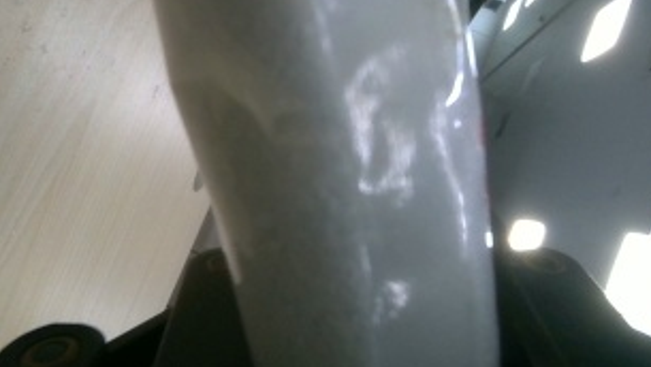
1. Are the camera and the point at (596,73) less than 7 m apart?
Yes
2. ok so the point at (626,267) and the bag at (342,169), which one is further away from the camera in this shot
Looks like the point at (626,267).
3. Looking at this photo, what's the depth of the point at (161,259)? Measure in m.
I'd say 0.52 m.
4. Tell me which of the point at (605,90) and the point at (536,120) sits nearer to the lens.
Should be the point at (605,90).
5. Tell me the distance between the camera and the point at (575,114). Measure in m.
That's 2.88 m.
